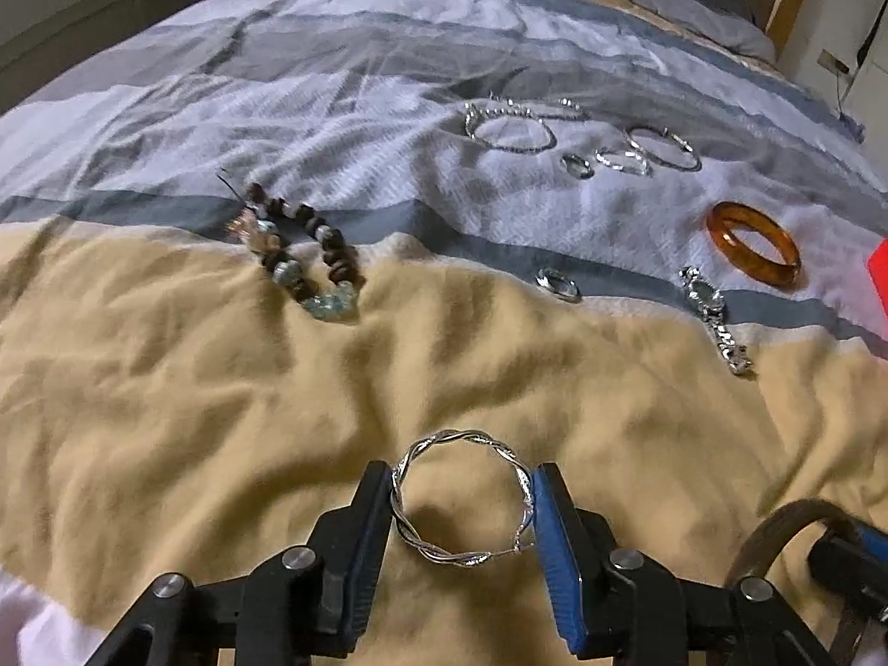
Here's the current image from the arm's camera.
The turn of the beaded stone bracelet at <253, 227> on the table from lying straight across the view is 45°.
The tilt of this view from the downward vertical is 37°.
